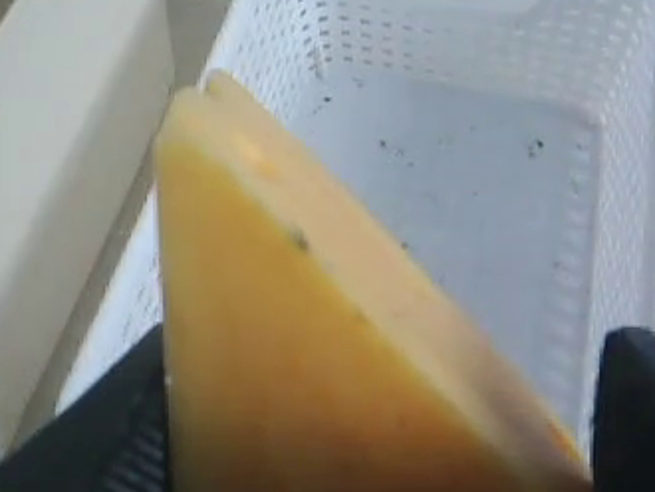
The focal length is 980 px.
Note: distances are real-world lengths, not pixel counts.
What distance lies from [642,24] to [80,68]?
19.0 cm

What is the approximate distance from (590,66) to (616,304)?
114 millimetres

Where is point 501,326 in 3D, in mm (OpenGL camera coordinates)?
(61, -28, -349)

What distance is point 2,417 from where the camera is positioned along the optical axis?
1.070ft

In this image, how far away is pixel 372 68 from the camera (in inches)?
16.00

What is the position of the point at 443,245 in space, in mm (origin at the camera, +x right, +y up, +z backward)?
(43, 0, -366)

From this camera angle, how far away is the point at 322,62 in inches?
15.85

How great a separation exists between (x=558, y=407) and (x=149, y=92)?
19.1 centimetres

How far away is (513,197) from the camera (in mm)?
374

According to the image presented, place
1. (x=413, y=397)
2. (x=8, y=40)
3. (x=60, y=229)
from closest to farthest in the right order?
(x=413, y=397) < (x=8, y=40) < (x=60, y=229)

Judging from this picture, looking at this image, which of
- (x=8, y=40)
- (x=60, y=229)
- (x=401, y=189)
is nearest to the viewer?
(x=8, y=40)

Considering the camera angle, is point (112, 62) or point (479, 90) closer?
point (112, 62)

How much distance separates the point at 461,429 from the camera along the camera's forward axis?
9.5cm

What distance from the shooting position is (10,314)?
309 millimetres

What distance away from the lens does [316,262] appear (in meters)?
0.093

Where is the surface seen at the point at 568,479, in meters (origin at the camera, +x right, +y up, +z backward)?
(0.025, -0.024, -0.104)

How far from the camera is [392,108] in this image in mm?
398

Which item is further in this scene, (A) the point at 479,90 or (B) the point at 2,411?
(A) the point at 479,90

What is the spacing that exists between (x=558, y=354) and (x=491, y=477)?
0.833ft

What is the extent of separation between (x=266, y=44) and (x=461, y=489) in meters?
0.271

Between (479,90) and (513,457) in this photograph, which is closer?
(513,457)

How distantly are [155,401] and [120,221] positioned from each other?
290mm

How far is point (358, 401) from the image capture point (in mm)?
95
